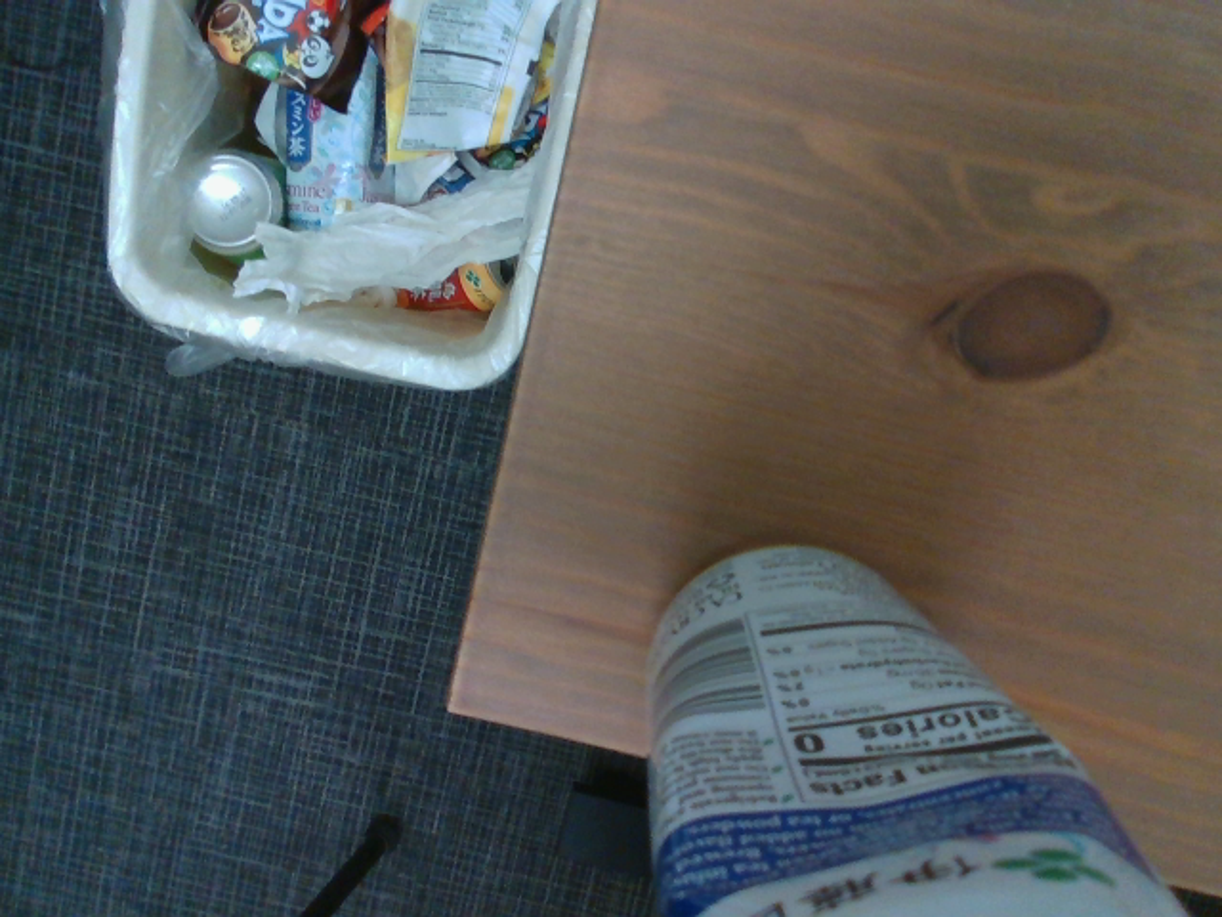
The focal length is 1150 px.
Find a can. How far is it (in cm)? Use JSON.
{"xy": [239, 190], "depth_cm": 62.5}
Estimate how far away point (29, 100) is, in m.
0.958
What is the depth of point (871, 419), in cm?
22.9
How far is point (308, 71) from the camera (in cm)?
61.5
